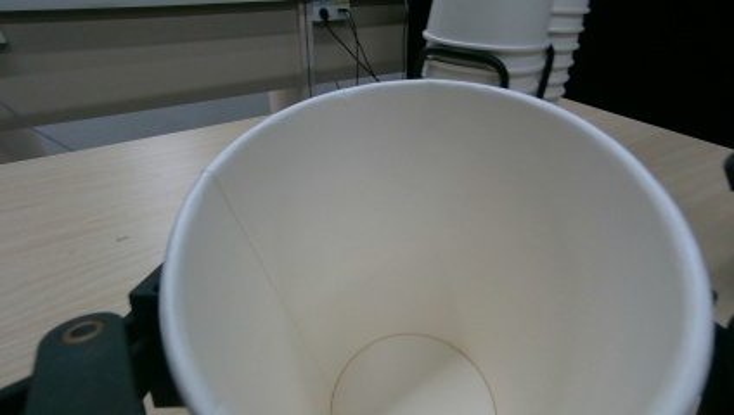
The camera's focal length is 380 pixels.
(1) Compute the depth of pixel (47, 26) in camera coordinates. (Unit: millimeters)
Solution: 1274 millimeters
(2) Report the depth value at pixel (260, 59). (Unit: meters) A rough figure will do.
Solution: 1.61 meters
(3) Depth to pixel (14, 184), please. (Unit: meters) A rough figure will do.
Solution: 0.35 meters
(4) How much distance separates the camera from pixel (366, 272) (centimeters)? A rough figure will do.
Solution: 13 centimeters
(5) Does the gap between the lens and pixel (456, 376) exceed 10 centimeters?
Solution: yes
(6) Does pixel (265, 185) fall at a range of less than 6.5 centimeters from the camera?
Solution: no
